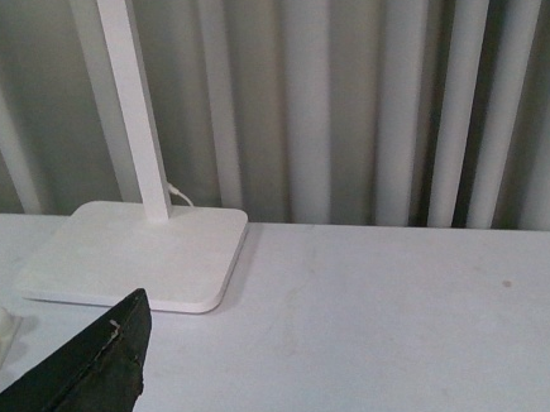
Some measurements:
Input: How far does the camera sit from pixel (52,284)? (Unit: centimeters)
Output: 49.5
Input: How far does the camera sit from pixel (378,118)? (Unit: centimeters)
Output: 55.4
Input: How far does the camera sit from pixel (205,8)? (Unit: centimeters)
Output: 50.8
Input: How far does the camera sit from pixel (377,226)? (Unit: centimeters)
Output: 58.2
Input: How far does the camera sit from pixel (153,181)? (Unit: centimeters)
Output: 54.1
